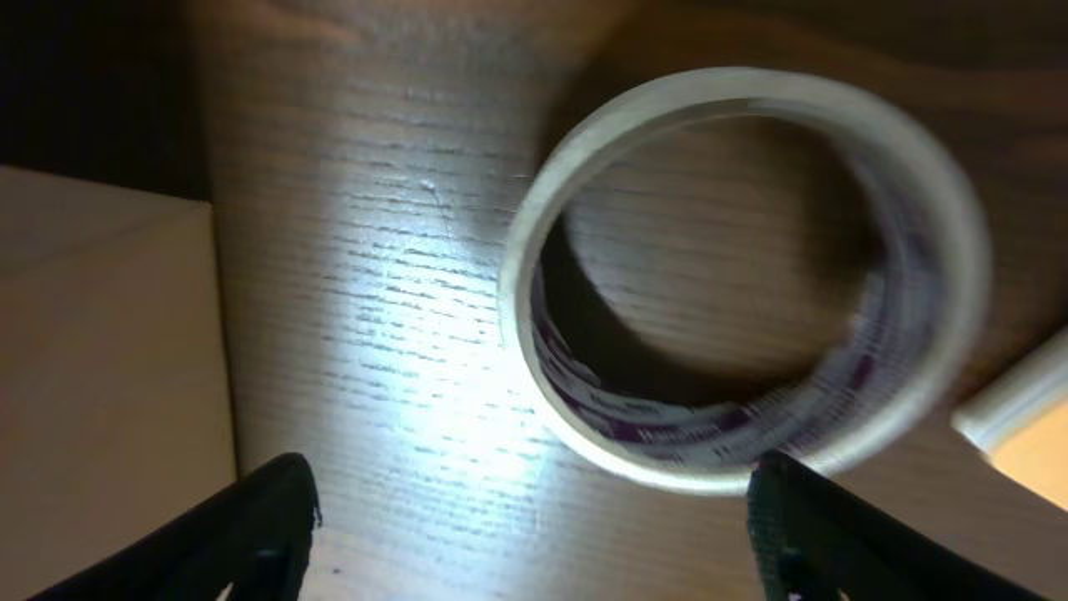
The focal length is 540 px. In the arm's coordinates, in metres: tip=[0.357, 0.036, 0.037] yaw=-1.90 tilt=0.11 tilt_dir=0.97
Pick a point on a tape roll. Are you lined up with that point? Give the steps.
Tape roll: at (685, 449)
Spot straight below the gripper: (542, 409)
Gap right in the image ≈ 0.033 m
Gap up in the image ≈ -0.013 m
Image right, in the arm's axes = (cos(yaw), sin(yaw)) = (cos(-1.90), sin(-1.90)) = (-0.323, -0.946)
Image up, in the arm's axes = (-sin(yaw), cos(yaw)) = (0.946, -0.323)
Move = gap right × image right + gap up × image up = 0.033 × (-0.323, -0.946) + (-0.013) × (0.946, -0.323) = (-0.023, -0.027) m
Target = tip + move = (0.357, 0.036) + (-0.023, -0.027) = (0.334, 0.009) m
Distance to move = √((-0.023)² + (-0.027)²) = 0.035 m
Lined up (within 0.02 m)? 0.035 ≥ 0.02, so no
